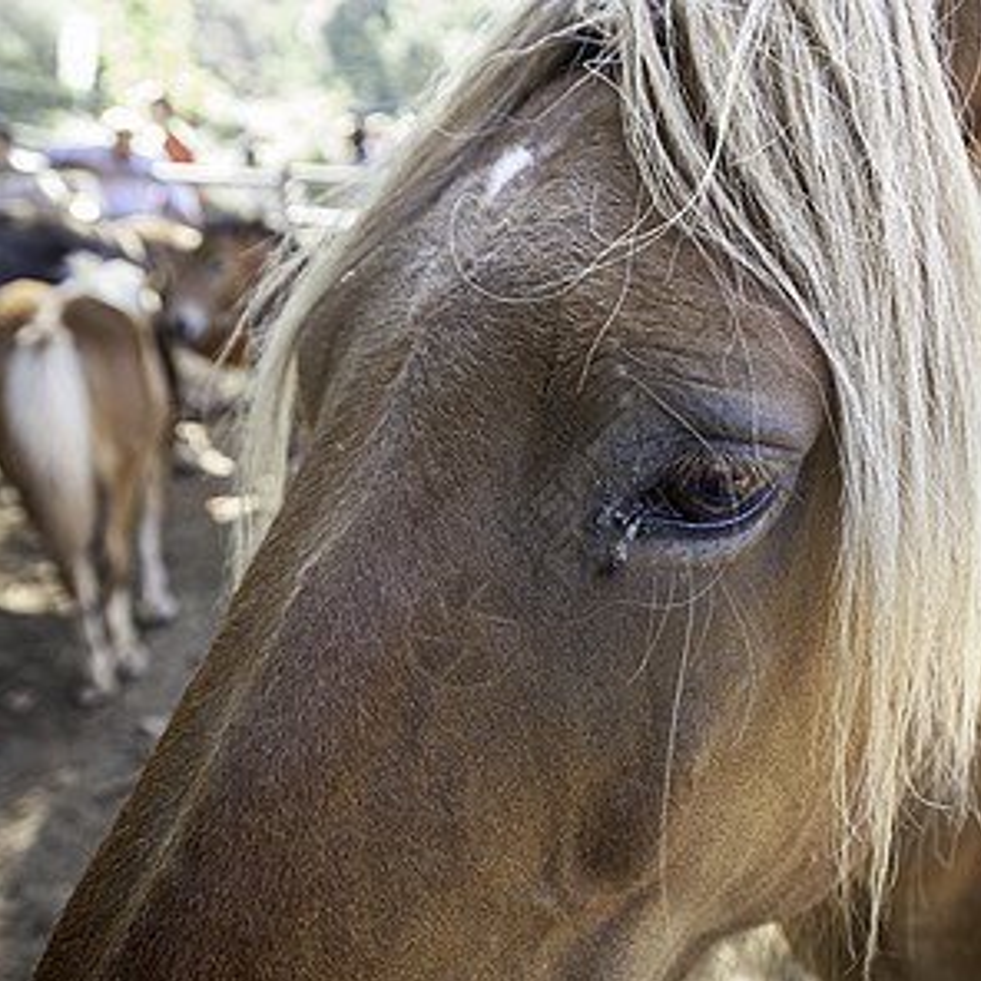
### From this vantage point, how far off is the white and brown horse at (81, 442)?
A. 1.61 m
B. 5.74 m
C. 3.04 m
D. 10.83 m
C.

